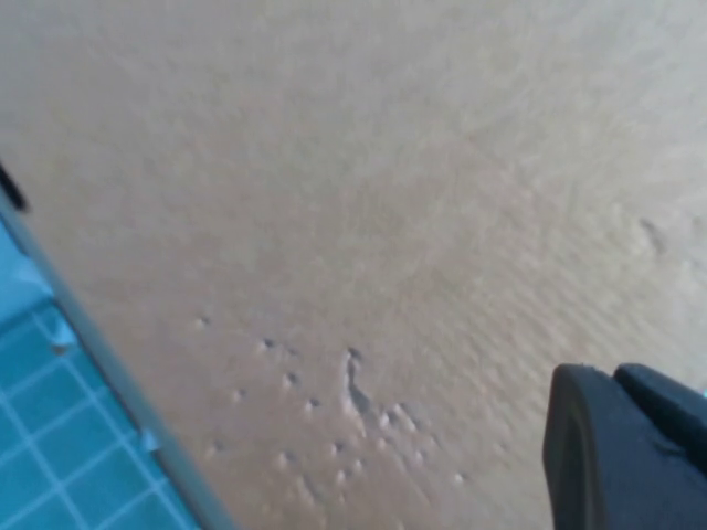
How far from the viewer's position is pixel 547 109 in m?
0.196

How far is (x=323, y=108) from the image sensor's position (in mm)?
192

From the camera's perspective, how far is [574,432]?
9.8 cm

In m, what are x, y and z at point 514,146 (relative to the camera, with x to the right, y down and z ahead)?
(0.047, -0.036, 0.188)

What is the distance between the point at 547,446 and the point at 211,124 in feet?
0.394

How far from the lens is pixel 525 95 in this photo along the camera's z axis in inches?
7.83

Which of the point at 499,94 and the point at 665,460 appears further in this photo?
the point at 499,94

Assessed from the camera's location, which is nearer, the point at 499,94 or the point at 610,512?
the point at 610,512

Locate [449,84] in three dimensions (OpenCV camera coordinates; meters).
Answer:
(0.031, -0.057, 0.200)

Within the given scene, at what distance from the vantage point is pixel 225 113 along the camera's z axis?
0.186 meters

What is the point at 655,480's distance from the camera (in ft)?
0.262

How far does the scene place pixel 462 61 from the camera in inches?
8.08

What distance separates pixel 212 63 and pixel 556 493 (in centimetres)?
14.9

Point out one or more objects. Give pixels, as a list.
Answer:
- bare cardboard wall (365, 199)

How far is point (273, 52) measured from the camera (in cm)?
20.1

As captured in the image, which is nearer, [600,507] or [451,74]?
[600,507]

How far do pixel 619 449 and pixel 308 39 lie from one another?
15.9cm
